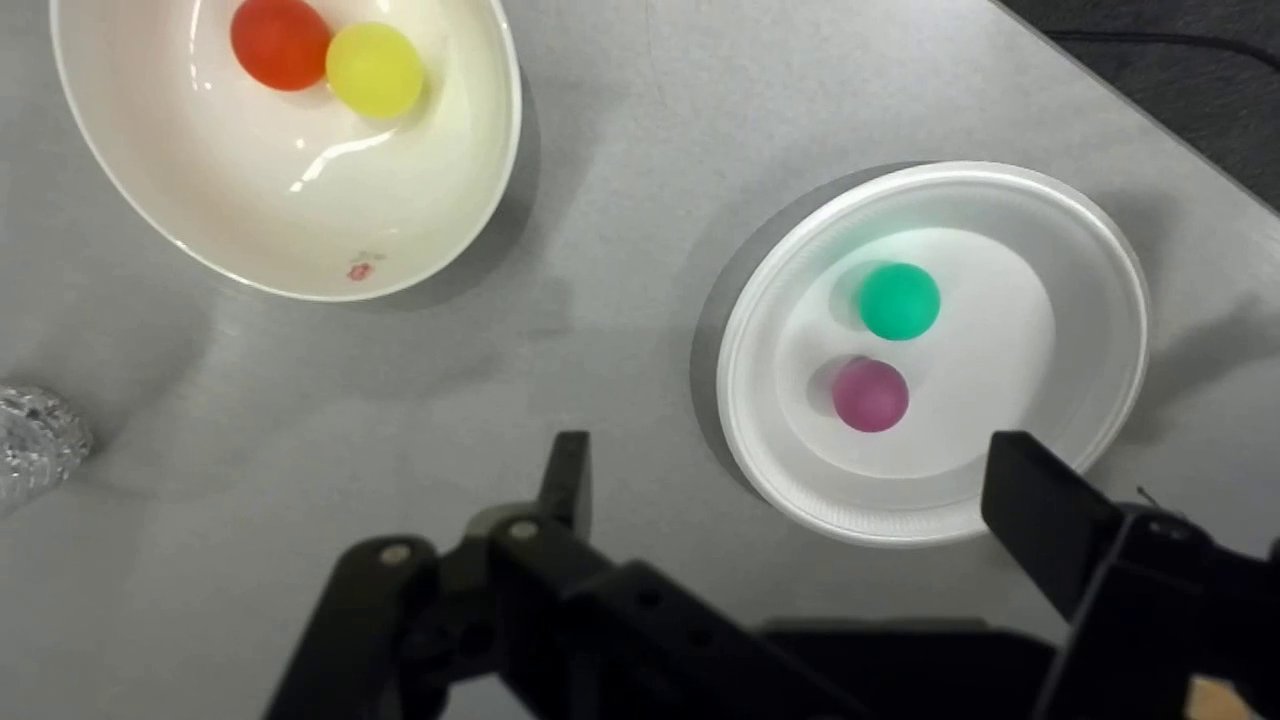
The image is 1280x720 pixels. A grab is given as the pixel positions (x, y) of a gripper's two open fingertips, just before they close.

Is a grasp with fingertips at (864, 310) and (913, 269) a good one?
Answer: No

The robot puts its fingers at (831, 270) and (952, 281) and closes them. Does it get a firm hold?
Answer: Yes

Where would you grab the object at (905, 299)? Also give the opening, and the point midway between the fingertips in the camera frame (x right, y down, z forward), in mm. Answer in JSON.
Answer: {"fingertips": [[841, 326], [938, 252]], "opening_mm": 60, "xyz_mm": [127, -38, 380]}

